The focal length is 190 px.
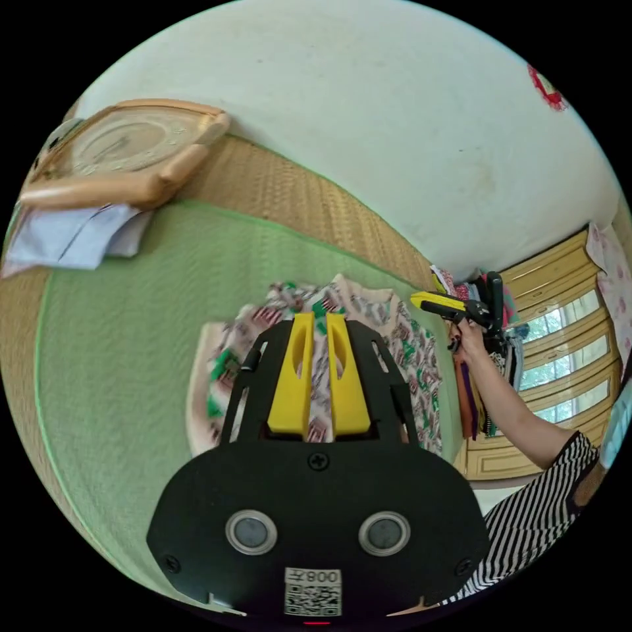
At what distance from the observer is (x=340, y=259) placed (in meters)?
0.377

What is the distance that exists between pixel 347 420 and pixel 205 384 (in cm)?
16.9

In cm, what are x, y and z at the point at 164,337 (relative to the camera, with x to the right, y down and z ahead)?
(-16.2, 1.6, 15.6)

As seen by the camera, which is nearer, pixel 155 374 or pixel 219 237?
pixel 155 374

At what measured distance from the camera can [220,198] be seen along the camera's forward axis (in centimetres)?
23.7

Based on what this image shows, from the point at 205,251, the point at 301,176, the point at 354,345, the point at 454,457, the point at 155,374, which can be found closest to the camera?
the point at 354,345

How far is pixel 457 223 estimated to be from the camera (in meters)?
0.649

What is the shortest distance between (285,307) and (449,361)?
2.593 ft

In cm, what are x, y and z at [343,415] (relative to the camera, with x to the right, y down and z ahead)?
(1.0, 3.6, 6.6)

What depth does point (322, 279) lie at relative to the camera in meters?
0.323

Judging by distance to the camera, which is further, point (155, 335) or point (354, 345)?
point (155, 335)

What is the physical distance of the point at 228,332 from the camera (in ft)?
0.652

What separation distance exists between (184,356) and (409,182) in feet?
2.474

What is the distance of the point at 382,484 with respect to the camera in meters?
0.040

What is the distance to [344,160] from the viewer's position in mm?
415

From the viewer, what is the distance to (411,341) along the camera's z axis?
46.9cm

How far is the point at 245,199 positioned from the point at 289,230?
99 millimetres

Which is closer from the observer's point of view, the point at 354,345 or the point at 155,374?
the point at 354,345

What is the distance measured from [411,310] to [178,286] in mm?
606

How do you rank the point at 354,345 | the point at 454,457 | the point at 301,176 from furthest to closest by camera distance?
the point at 454,457
the point at 301,176
the point at 354,345

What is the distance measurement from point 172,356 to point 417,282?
0.786 meters

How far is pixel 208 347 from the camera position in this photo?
0.594 feet

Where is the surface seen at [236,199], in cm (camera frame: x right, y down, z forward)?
(-13.7, -20.6, 25.7)
